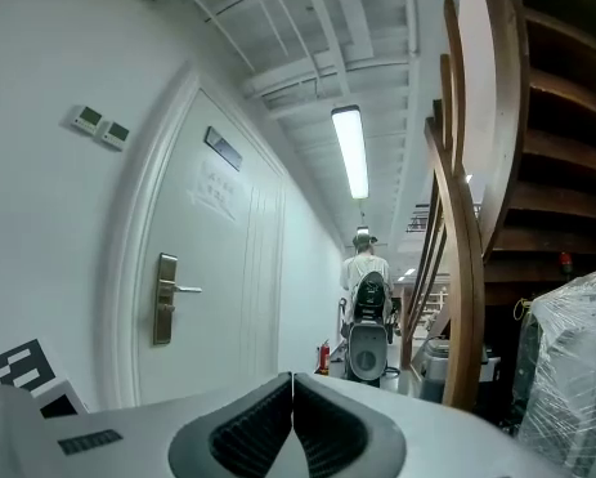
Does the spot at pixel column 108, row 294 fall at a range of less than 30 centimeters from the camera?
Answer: Nope
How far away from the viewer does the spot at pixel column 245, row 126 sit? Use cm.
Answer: 137.9 centimeters
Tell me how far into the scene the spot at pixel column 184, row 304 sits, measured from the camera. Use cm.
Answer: 79.9 centimeters
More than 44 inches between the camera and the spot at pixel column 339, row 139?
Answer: Yep
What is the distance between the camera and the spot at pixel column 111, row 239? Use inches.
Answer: 21.3 inches
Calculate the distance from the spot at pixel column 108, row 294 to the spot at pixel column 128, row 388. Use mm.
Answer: 361 millimeters
